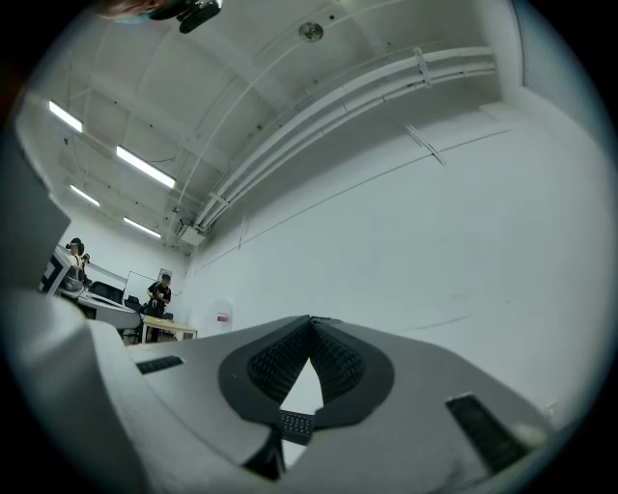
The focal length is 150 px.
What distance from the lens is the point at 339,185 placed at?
4.541 feet

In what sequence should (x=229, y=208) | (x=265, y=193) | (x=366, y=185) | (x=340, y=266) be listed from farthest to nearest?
(x=229, y=208), (x=265, y=193), (x=366, y=185), (x=340, y=266)

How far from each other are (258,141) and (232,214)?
6.020ft

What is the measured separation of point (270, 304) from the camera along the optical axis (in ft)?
4.284

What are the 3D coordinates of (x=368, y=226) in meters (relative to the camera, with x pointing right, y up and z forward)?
(0.436, 0.142, 1.025)

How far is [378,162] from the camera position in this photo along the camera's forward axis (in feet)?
3.955

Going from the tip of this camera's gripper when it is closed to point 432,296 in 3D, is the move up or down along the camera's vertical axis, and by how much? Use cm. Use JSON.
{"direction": "down", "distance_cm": 22.0}

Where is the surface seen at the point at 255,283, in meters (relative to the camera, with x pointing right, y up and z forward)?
(-0.611, -0.430, 1.578)

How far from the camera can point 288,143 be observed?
1.427 meters

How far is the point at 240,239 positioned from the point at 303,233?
1401mm

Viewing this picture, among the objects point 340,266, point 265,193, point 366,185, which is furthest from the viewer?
point 265,193

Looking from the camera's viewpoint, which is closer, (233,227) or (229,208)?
(233,227)

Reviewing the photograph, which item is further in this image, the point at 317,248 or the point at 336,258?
the point at 317,248

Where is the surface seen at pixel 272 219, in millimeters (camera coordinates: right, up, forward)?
(-484, 347, 1894)

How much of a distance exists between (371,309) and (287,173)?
224.7 cm

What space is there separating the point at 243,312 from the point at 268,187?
2030 millimetres

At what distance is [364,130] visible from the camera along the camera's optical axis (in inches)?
60.36

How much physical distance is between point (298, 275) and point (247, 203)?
2.284m

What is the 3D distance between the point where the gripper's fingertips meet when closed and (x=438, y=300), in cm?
87.0

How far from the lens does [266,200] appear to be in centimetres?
226.8

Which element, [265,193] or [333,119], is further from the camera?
[265,193]

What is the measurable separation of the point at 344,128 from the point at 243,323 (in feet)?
9.713

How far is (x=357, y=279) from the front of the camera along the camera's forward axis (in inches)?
36.21

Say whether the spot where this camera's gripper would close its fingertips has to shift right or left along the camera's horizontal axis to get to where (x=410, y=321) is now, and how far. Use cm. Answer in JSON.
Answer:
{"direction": "right", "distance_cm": 54.7}

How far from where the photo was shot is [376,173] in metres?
1.165

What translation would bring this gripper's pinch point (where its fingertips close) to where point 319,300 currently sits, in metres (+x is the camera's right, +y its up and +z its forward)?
(0.080, -0.350, 0.919)

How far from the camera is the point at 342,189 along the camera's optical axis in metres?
1.335
